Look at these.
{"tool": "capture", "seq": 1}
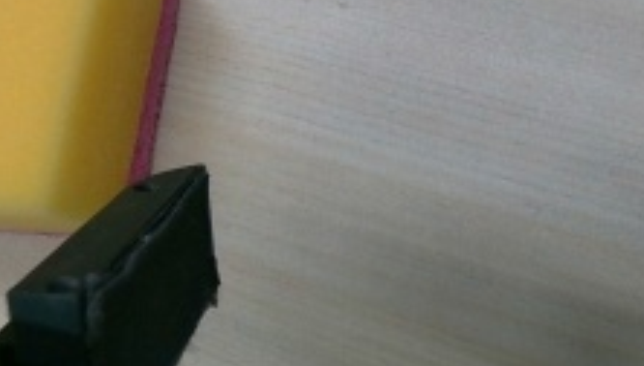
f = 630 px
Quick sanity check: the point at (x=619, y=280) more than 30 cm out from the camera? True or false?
false
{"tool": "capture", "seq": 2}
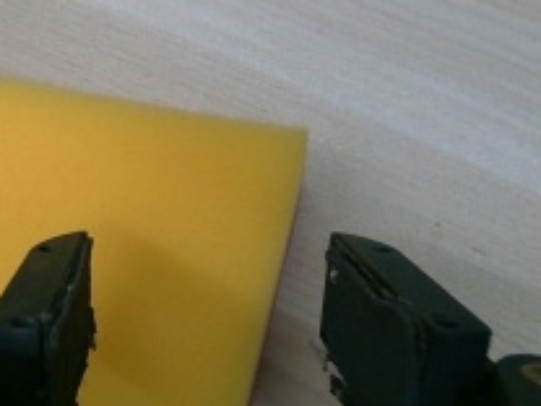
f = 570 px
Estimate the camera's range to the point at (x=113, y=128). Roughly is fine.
Looking through the camera, the point at (x=113, y=128) is about 11 cm away.
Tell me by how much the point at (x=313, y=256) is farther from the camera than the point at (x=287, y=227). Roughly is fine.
The extra depth of the point at (x=313, y=256) over the point at (x=287, y=227) is 3 cm.
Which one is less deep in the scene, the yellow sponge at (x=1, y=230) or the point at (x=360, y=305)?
Between the yellow sponge at (x=1, y=230) and the point at (x=360, y=305), the one more in the foreground is the point at (x=360, y=305).
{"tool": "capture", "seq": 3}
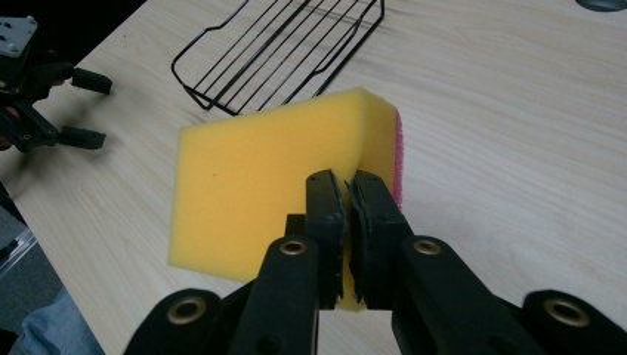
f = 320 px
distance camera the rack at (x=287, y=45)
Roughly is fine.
The rack at (x=287, y=45) appears at a camera distance of 37 cm.
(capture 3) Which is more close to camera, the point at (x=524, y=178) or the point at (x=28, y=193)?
Between the point at (x=524, y=178) and the point at (x=28, y=193), the one that comes first in depth is the point at (x=524, y=178).
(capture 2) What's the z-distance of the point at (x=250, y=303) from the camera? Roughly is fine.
Looking through the camera, the point at (x=250, y=303) is about 11 cm away.
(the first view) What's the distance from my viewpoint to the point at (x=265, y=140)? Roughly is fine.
The depth of the point at (x=265, y=140) is 15 cm.
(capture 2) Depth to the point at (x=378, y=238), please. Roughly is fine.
The point at (x=378, y=238) is at a depth of 14 cm.
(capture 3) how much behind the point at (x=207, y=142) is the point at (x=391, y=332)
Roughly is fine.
From the viewpoint, the point at (x=391, y=332) is farther than the point at (x=207, y=142) by approximately 5 cm.
